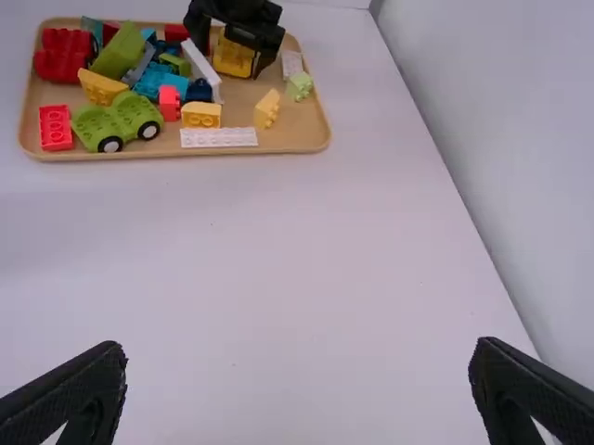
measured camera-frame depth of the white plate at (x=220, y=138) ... 46.4 centimetres.
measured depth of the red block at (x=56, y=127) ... 42.1 centimetres.
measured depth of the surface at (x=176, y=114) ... 46.6 centimetres.
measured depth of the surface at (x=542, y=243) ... 43.0 centimetres.
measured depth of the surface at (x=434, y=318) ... 41.0 centimetres.
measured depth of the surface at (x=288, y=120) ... 51.9 centimetres.
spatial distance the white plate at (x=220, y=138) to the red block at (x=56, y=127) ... 18.9 centimetres.
